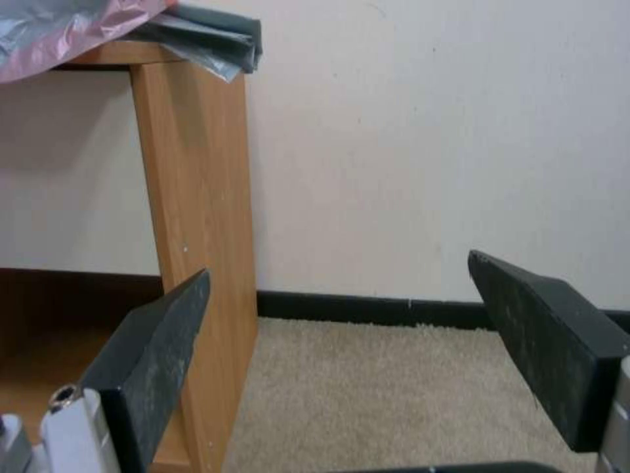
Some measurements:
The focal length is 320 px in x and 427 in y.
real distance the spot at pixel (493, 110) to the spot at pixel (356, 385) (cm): 50.7
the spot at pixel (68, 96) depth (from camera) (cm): 28.7
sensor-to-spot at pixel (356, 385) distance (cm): 64.1
